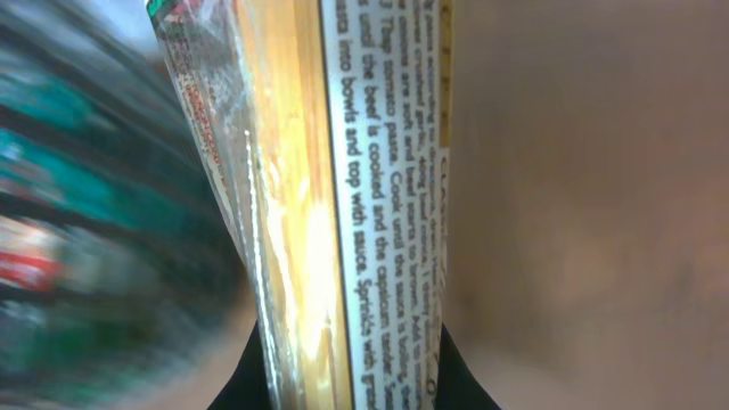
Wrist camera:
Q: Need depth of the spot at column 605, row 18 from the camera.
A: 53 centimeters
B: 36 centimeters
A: B
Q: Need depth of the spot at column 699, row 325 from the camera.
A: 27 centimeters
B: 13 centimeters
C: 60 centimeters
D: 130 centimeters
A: A
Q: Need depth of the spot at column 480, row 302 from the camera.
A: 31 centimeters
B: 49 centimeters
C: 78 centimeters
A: A
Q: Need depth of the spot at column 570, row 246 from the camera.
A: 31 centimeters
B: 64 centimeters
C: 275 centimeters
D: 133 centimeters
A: A
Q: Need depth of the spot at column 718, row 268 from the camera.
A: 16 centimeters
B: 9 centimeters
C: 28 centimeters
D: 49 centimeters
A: C
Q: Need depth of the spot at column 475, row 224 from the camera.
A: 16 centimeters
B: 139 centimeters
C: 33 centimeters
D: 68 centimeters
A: C
